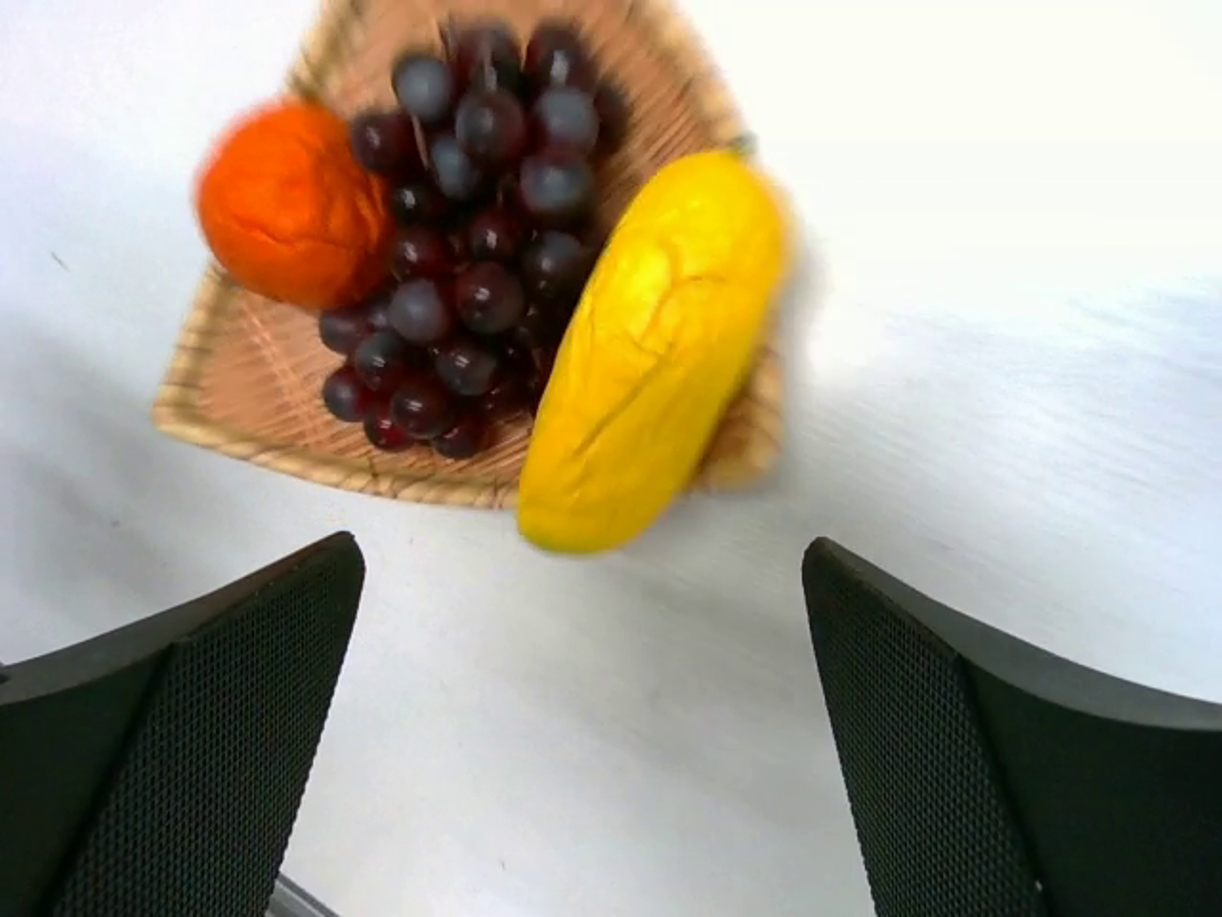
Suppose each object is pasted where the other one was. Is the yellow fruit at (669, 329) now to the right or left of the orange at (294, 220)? left
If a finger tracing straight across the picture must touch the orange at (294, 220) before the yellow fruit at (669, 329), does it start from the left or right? left
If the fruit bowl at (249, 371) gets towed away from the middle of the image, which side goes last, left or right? right
